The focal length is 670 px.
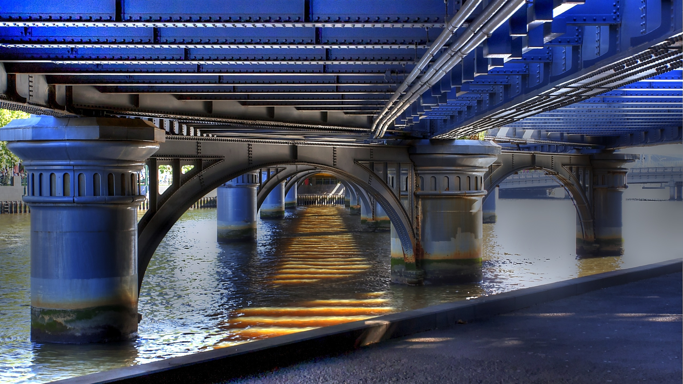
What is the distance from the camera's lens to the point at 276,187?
50344 millimetres

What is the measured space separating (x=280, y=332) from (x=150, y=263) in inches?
424

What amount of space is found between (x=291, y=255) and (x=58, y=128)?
15105mm

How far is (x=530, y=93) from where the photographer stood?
9.87m

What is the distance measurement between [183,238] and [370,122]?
60.5ft

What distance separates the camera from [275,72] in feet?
30.8

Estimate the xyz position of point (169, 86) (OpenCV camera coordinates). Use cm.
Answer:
(-278, -171, 1077)

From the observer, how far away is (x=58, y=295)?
1106cm

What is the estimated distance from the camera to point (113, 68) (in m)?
9.27

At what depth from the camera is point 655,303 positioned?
10.6 m

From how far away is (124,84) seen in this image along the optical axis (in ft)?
33.0

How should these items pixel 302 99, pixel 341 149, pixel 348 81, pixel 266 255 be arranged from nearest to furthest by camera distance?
pixel 348 81 → pixel 302 99 → pixel 341 149 → pixel 266 255

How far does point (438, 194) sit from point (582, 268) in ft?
25.5

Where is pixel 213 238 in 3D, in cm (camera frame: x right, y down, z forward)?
(-617, 226, 3222)

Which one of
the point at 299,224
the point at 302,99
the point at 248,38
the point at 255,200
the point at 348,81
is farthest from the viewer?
the point at 299,224

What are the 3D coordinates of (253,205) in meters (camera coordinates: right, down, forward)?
(-4.07, 0.62, 30.94)

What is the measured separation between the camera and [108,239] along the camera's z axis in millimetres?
11328

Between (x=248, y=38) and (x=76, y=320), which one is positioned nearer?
(x=248, y=38)

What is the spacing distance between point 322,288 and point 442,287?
3290 mm

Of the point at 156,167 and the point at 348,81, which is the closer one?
the point at 348,81

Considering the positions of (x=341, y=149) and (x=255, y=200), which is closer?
(x=341, y=149)

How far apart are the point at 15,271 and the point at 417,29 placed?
56.0 ft

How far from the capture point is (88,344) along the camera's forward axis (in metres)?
11.0
